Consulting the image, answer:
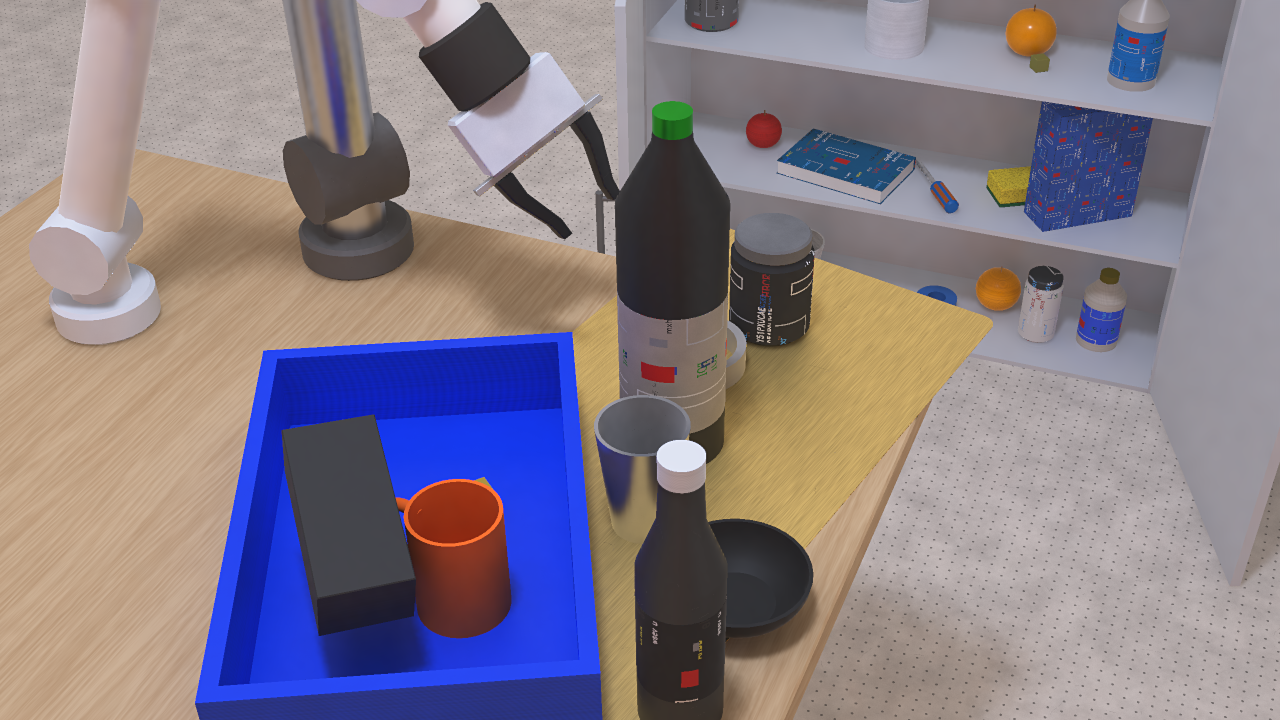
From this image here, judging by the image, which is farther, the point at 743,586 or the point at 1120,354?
the point at 1120,354

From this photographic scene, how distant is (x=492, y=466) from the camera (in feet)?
4.103

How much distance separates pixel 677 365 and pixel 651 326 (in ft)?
0.134

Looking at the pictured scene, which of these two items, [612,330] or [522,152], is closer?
[522,152]

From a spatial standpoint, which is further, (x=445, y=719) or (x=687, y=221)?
(x=687, y=221)

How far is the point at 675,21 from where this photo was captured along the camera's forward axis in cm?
242.5

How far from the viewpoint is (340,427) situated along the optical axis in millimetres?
1074

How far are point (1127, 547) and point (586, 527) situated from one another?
51.10 inches

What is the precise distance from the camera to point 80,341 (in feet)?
4.580

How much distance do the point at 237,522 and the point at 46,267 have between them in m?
0.412

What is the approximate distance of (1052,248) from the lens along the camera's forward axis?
8.491 feet

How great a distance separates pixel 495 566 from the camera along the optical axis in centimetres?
107.5

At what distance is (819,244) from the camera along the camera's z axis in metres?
2.668

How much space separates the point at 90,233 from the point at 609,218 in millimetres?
1607

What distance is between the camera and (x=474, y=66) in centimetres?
120.6

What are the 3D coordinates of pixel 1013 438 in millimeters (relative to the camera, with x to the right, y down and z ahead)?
(582, 122, 2341)

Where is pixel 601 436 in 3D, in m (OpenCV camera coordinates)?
(-0.030, 0.059, 1.153)
